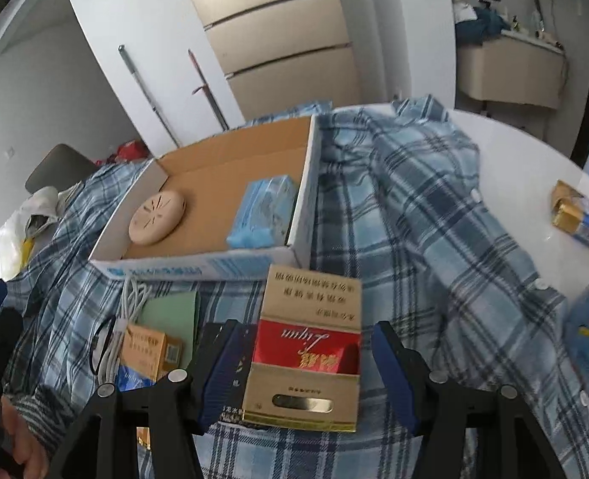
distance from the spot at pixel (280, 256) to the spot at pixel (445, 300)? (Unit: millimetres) I'd say 101 millimetres.
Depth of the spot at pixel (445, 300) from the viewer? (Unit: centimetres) About 12.2 centimetres from the camera.
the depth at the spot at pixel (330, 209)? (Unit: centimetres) Maybe 22.1 centimetres.
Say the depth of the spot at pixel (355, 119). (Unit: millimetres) Close to 256 millimetres.
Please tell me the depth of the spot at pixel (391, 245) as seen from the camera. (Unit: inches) The camera is 7.1 inches from the spot at pixel (391, 245).
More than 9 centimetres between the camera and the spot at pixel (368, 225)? Yes
